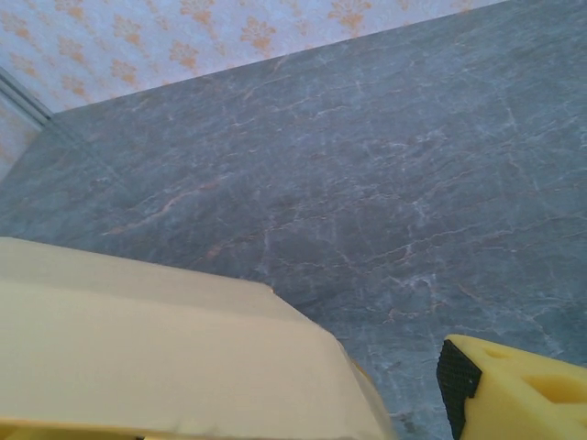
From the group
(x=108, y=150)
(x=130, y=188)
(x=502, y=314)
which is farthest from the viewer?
(x=108, y=150)

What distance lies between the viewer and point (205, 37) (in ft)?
1.835

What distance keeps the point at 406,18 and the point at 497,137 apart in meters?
0.245

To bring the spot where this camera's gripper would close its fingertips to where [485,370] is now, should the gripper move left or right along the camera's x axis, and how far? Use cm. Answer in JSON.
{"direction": "right", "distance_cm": 3.7}

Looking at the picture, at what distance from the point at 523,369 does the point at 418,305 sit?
20.8 cm

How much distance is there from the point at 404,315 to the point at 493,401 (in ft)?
0.685

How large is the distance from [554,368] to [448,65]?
1.339 feet

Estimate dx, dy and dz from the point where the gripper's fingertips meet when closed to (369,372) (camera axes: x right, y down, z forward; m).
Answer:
(0.051, 0.076, 0.162)

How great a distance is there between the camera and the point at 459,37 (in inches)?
16.71

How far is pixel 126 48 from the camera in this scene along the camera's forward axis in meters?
0.609

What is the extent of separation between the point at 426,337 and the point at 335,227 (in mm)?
125

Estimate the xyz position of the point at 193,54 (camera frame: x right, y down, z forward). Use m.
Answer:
(-0.171, -0.270, 0.592)

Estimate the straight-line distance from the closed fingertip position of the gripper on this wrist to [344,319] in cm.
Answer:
19.9

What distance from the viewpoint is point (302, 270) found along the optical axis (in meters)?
0.323

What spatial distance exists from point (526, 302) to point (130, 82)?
2.321 feet

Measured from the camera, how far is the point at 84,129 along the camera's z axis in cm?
66.3

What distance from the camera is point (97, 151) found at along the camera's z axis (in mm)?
593

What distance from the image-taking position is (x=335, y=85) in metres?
0.460

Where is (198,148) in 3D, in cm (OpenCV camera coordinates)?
(-13.5, -9.3, 49.0)

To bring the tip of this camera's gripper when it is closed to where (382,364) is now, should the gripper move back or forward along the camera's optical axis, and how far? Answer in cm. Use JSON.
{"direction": "forward", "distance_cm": 16.2}

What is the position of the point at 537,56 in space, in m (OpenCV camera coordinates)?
(0.246, -0.165, 0.364)

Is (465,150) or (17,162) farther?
(17,162)

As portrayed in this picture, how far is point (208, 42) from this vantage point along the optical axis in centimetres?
56.6

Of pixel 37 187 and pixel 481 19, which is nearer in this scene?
pixel 481 19

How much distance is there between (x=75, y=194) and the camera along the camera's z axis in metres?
0.540

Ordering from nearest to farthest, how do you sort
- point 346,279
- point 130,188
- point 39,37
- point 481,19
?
point 346,279 < point 481,19 < point 130,188 < point 39,37

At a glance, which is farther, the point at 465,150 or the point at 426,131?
the point at 426,131
